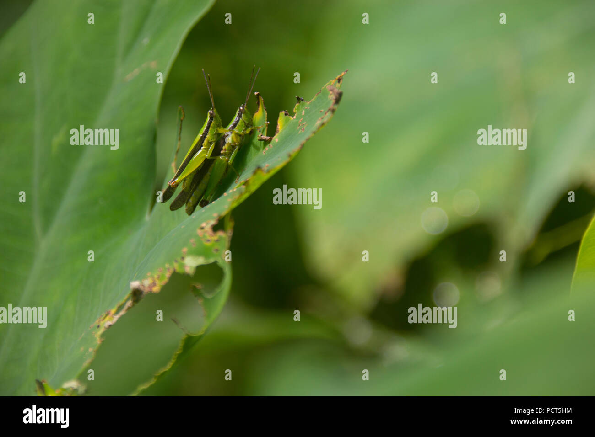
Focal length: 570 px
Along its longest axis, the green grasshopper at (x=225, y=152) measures 33 mm.
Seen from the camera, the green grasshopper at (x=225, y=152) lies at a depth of 116 mm.
